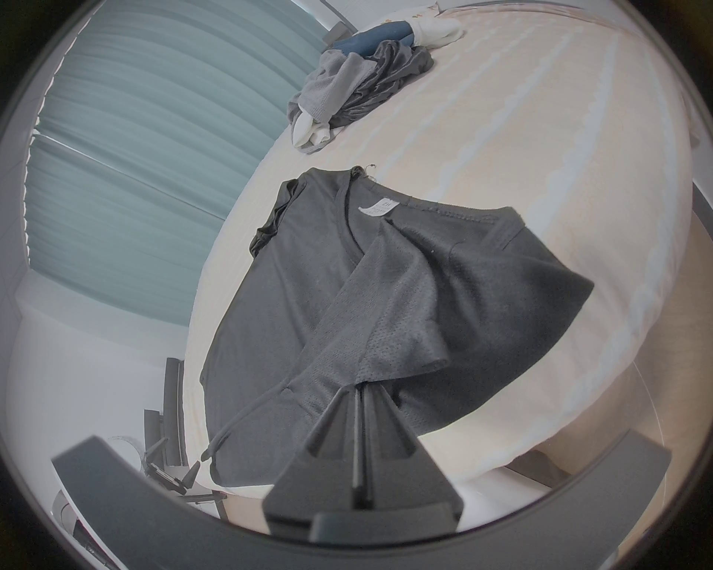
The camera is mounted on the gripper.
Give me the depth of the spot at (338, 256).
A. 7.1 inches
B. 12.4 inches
A.
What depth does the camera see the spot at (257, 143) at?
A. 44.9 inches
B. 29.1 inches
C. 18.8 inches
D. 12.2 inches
A.
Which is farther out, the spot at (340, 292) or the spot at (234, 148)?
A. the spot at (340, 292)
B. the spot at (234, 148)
B.
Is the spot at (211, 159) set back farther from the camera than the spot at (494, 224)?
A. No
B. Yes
B.
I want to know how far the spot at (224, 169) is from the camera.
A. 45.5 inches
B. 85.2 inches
A.
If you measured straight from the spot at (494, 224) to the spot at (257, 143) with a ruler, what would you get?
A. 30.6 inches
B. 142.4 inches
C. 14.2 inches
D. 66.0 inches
D.
